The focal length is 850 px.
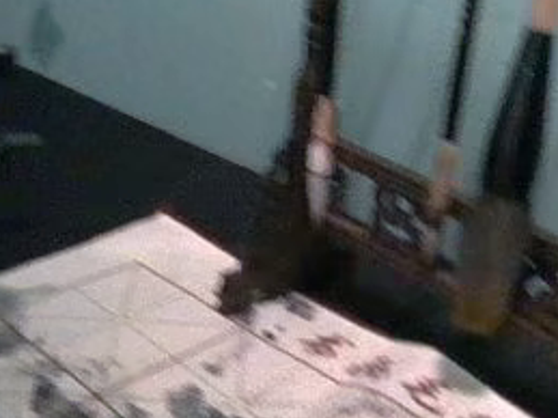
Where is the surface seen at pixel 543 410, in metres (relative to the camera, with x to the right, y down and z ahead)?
(0.134, 0.102, 0.423)

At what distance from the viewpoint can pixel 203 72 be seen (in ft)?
2.34

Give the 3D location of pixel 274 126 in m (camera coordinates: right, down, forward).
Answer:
(-0.003, -0.065, 0.668)

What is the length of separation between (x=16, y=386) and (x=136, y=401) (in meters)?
0.06

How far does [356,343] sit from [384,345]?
16mm

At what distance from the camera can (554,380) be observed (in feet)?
1.46

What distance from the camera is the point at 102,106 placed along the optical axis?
809mm

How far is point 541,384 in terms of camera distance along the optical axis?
443mm

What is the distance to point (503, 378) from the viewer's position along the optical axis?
1.460 feet

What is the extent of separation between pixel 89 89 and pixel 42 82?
54 millimetres

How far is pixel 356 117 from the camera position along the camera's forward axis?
0.61 meters

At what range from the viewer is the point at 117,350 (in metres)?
0.46

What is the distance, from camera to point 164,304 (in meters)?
0.51

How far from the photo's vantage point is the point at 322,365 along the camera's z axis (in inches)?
17.93

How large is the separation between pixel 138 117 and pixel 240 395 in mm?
417

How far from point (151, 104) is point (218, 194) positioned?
0.17m

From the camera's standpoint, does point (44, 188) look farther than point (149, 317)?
Yes

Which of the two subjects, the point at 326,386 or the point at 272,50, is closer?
the point at 326,386

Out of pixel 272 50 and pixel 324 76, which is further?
pixel 272 50

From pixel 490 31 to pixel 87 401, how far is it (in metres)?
0.31

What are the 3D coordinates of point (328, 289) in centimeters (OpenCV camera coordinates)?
(3.1, 5.0, 52.8)

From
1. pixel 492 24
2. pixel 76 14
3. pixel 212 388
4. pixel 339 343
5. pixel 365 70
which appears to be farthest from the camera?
pixel 76 14

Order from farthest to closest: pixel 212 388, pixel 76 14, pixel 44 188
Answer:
1. pixel 76 14
2. pixel 44 188
3. pixel 212 388
